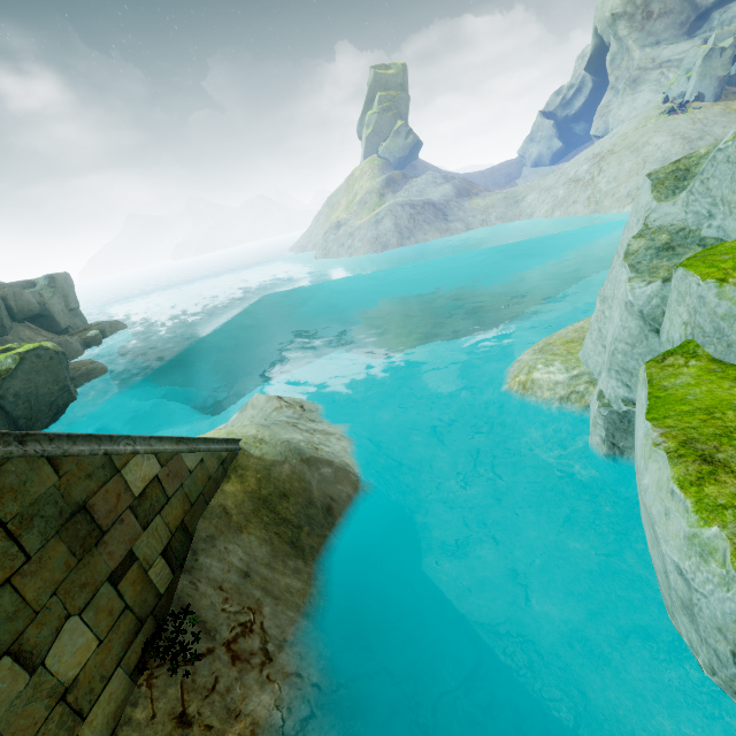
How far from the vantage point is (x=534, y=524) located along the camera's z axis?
19.9ft

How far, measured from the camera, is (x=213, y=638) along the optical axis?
428 cm

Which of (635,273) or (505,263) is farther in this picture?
(505,263)

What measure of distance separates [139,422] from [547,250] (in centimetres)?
3398

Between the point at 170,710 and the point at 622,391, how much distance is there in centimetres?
722

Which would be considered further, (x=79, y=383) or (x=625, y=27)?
(x=625, y=27)

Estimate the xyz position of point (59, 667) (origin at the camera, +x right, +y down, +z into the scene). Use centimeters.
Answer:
(-258, 250, 308)

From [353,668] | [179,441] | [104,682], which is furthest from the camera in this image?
[179,441]

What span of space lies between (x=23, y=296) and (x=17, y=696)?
103 ft

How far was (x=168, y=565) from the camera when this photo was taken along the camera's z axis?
173 inches

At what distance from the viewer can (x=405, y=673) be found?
437 centimetres

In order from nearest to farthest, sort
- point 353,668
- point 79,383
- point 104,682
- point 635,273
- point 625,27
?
point 104,682 → point 353,668 → point 635,273 → point 79,383 → point 625,27

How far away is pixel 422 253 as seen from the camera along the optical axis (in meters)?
38.4

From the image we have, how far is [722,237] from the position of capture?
5.04 meters

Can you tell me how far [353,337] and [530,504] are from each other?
90.5 ft

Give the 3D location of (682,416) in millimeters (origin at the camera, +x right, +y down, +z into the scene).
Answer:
(2818, 438, 3297)

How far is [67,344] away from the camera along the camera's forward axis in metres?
23.3

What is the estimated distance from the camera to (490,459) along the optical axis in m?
7.69

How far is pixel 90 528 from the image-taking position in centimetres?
353

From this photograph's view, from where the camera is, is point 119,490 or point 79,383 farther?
point 79,383

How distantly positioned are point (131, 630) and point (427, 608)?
142 inches

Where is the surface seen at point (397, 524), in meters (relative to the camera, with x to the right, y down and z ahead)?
(0.53, 2.83, 6.63)

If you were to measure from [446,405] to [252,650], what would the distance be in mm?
6615
